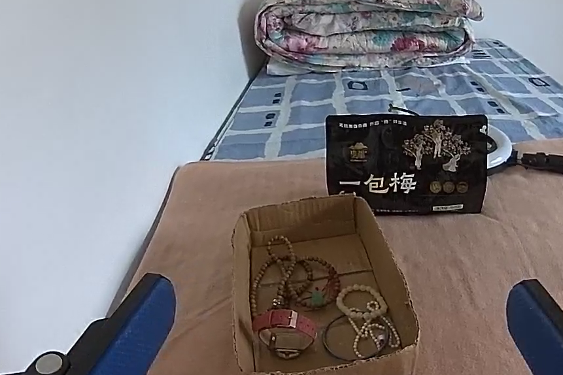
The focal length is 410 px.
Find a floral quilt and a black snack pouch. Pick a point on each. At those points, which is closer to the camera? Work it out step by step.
Floral quilt: at (376, 16), depth ≈ 122.3 cm
Black snack pouch: at (406, 164), depth ≈ 57.7 cm
Depths: 57.7 < 122.3
Answer: black snack pouch
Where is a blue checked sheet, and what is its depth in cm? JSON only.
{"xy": [278, 117], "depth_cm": 100.8}
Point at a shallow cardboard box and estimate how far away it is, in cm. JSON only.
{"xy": [337, 228], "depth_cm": 56.0}
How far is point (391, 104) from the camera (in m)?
1.01
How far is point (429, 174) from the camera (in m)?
0.58
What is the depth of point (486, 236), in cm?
54.1
